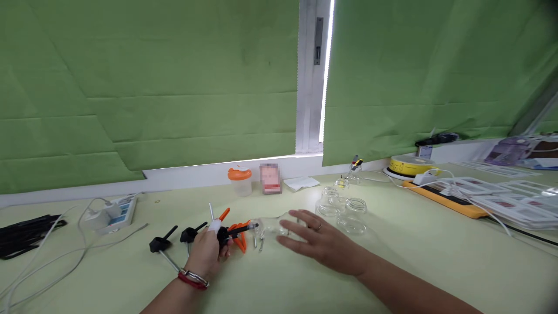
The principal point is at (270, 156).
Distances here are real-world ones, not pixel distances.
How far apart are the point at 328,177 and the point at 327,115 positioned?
1.289ft

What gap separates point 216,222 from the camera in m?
0.319

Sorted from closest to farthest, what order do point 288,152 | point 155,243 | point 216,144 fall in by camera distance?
point 155,243, point 216,144, point 288,152

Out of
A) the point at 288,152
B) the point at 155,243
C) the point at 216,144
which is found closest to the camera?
the point at 155,243

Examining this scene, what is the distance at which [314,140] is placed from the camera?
0.726m

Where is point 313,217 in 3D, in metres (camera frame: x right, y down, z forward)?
(0.075, 0.143, 0.246)

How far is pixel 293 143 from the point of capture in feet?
2.040

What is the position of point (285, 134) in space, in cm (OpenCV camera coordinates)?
(6.1, -12.6, 59.5)

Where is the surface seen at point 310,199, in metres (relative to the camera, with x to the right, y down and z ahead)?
(0.153, 0.219, 0.534)

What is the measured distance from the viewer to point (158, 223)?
0.459 metres

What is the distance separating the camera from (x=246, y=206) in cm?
52.1

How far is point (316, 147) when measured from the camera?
0.743m

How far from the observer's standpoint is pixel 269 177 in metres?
0.611

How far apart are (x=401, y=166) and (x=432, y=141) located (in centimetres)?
36.1

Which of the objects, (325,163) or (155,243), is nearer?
(155,243)

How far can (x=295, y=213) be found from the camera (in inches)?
10.35

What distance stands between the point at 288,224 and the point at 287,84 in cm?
55.5

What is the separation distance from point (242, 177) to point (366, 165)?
67.9 centimetres

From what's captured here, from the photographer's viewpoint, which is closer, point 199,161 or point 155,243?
point 155,243

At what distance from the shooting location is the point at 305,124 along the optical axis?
67.5cm

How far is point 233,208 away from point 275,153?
340 mm

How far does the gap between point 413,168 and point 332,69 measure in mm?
673
